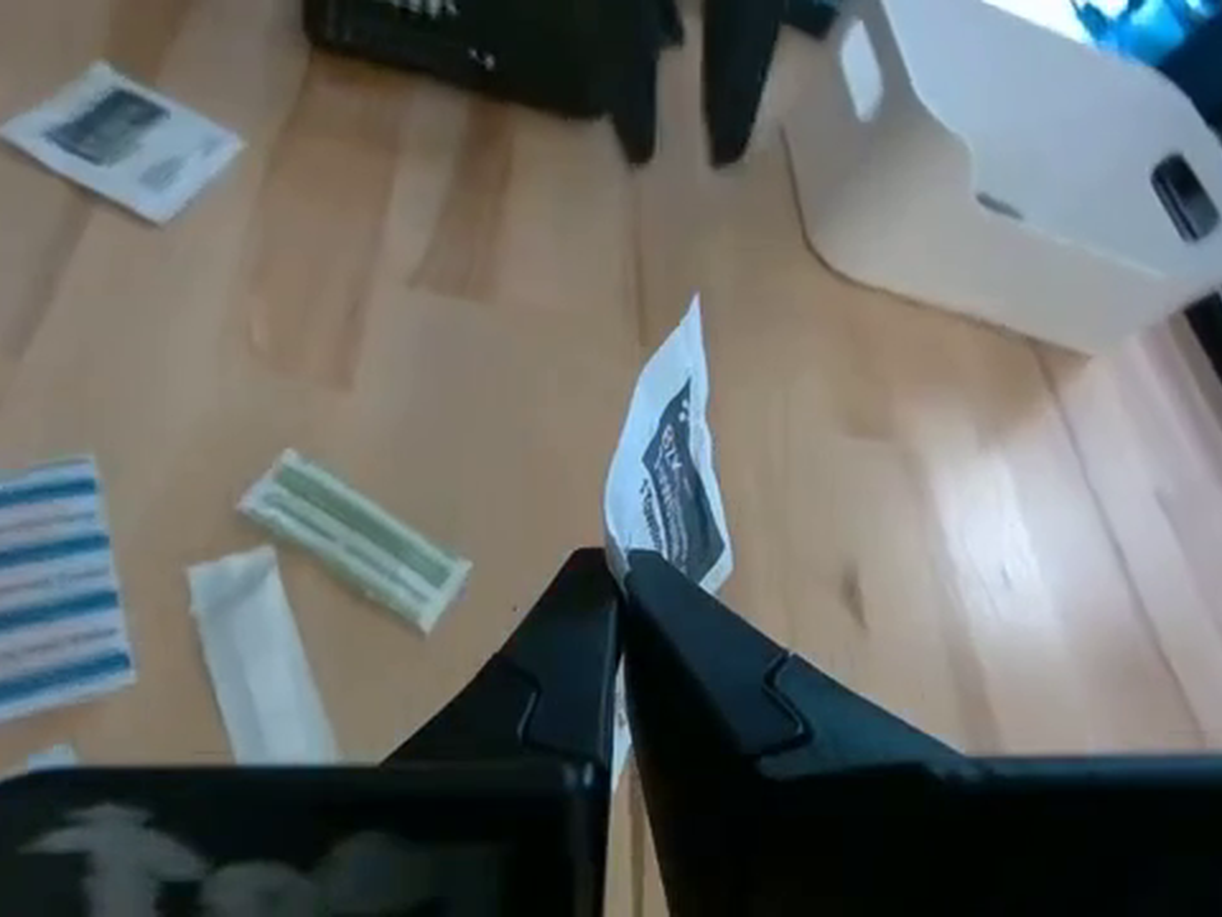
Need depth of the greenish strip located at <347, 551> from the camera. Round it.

About 9 in.

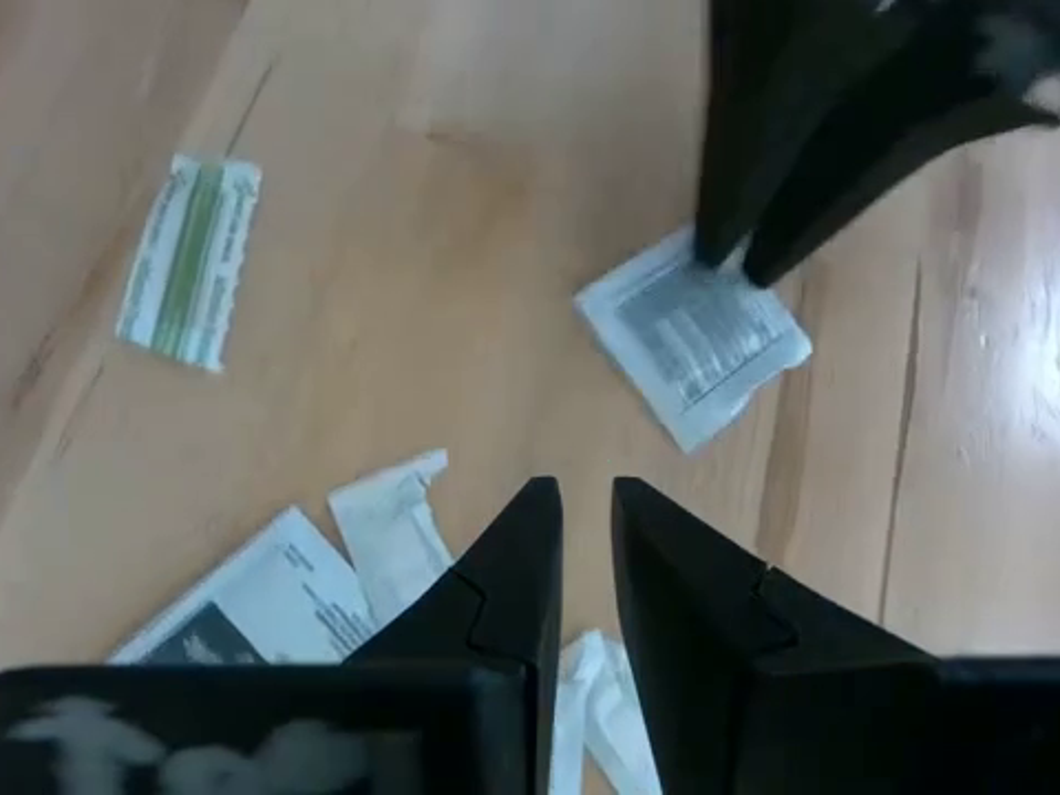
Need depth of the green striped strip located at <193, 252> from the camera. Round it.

About 7 in.

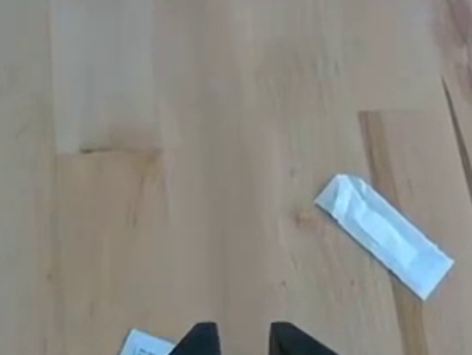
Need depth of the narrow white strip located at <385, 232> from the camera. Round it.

About 9 in.

